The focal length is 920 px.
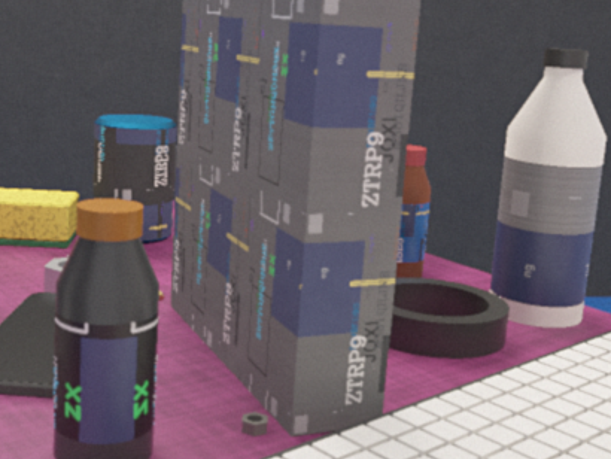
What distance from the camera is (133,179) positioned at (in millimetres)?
804

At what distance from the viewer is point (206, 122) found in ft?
1.886

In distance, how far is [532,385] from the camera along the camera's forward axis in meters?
0.521

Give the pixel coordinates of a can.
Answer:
(137, 167)

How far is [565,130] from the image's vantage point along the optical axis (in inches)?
25.54

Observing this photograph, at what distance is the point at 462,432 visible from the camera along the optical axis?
1.488 ft

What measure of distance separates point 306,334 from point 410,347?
0.520 ft

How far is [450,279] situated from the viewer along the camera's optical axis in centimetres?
78.5

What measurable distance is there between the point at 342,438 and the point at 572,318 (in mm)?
307

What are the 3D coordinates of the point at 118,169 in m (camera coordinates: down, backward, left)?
(-0.053, -0.802, 0.165)

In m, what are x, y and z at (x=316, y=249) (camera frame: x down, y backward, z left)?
(0.010, -0.452, -0.005)

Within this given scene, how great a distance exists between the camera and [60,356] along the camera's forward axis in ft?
1.362

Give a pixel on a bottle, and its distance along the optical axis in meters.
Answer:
(106, 343), 0.406 meters

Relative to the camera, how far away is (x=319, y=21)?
42.4cm
